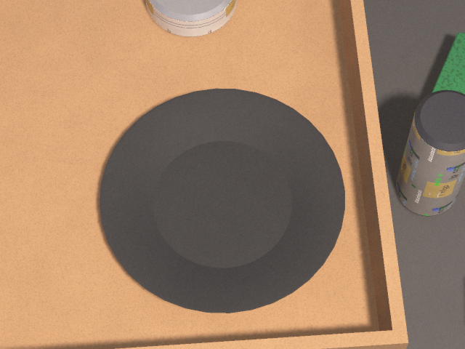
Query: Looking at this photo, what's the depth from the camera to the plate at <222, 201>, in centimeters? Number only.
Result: 106
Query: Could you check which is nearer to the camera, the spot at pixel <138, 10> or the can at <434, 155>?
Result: can at <434, 155>
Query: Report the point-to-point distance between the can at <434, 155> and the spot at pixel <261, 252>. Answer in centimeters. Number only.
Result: 18
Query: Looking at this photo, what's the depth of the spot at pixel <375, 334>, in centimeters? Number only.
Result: 94
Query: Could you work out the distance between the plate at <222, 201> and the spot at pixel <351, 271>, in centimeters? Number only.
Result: 12
